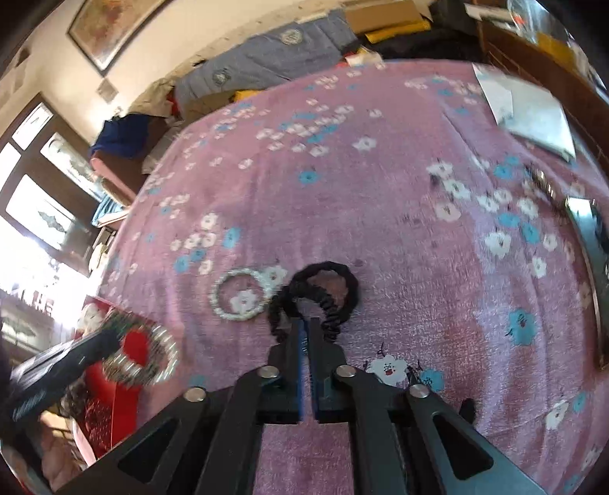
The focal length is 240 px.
range to the spot at [209, 228]: 10.6 inches
point-to-point distance the spot at [145, 298]–the spot at [361, 166]: 12.3 inches
distant one of the spot at [145, 298], the spot at [164, 158]: the spot at [164, 158]
sensor-to-spot at [254, 97] distance: 18.5 inches
the spot at [333, 278] to the spot at [209, 228] straight line: 6.7 inches
distance camera to the spot at [449, 205]: 6.7 inches
